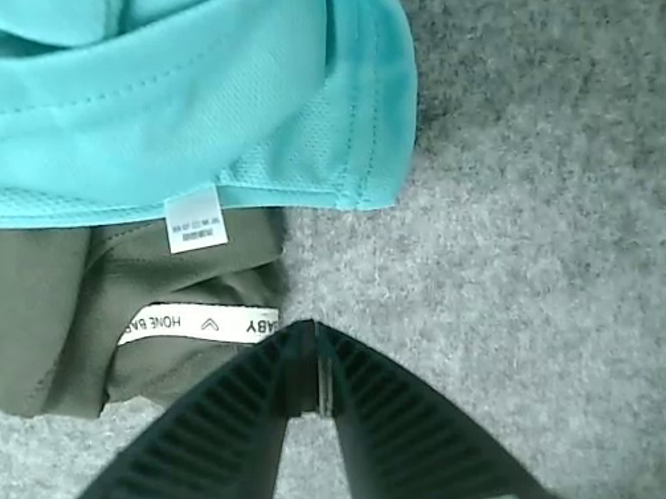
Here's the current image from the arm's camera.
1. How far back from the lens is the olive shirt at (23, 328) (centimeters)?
Approximately 15.6 cm.
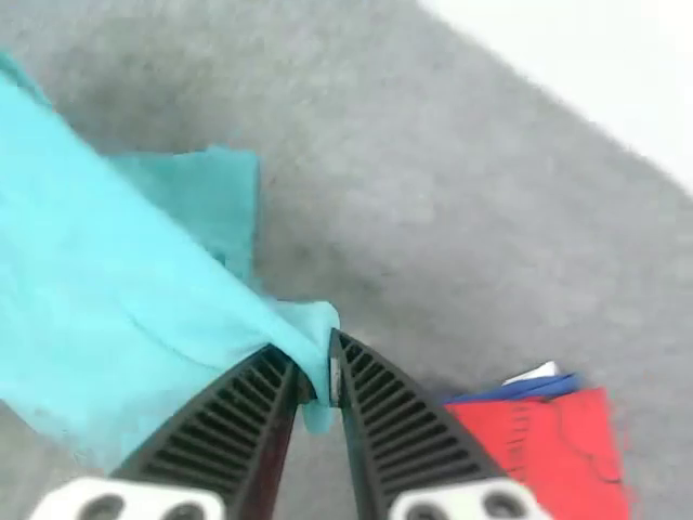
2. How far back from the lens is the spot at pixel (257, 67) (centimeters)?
Approximately 37.8 cm.
